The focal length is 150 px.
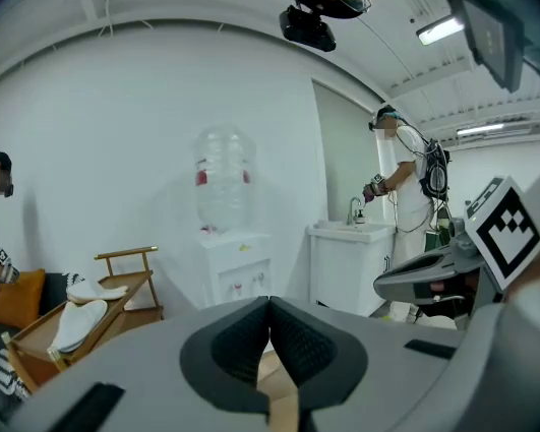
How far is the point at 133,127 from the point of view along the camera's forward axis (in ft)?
2.234

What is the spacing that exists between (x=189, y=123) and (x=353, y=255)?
4.327 feet

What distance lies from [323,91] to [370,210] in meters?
1.503

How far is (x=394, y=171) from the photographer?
6.403 ft

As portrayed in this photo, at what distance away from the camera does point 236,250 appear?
1.778ft

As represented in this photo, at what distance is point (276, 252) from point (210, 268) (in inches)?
25.68

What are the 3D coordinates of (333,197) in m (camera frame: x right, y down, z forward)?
(0.596, -0.174, 1.392)

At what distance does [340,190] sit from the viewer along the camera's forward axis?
144.7 centimetres

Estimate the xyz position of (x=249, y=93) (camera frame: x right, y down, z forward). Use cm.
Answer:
(-15.1, -94.9, 99.4)

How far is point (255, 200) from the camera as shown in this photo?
1.015 meters

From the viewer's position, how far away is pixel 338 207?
142.2cm

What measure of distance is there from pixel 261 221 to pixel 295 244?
329 millimetres

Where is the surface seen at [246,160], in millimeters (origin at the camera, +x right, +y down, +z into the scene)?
(-101, -244, 642)

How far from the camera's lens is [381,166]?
2076 millimetres

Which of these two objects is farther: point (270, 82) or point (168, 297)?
point (270, 82)

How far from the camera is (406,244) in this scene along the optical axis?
88.2cm

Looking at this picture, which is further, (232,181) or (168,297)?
(168,297)

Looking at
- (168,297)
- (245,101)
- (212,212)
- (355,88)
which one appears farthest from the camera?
(355,88)

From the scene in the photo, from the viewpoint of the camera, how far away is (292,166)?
1.142 metres

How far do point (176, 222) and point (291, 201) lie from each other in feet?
2.590

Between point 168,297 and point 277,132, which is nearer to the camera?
point 168,297

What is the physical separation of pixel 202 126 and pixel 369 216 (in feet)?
6.119

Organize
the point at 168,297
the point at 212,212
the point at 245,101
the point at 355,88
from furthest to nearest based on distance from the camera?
1. the point at 355,88
2. the point at 245,101
3. the point at 168,297
4. the point at 212,212
